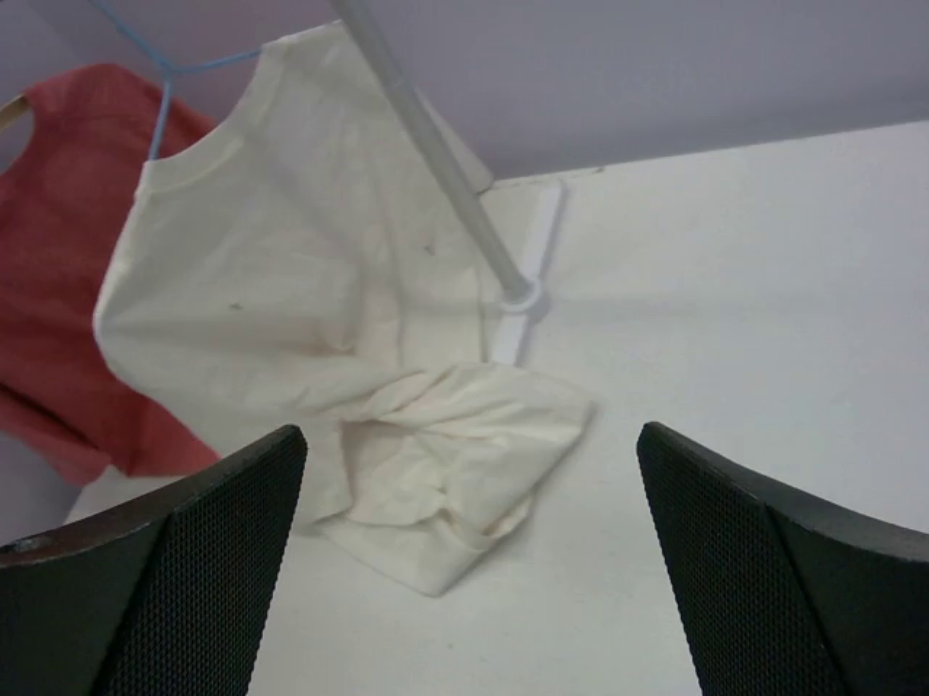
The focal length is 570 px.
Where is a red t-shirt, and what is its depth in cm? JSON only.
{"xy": [68, 187], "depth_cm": 64.3}
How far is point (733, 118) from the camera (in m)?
0.676
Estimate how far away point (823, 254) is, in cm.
55.8
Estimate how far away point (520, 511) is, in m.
0.522
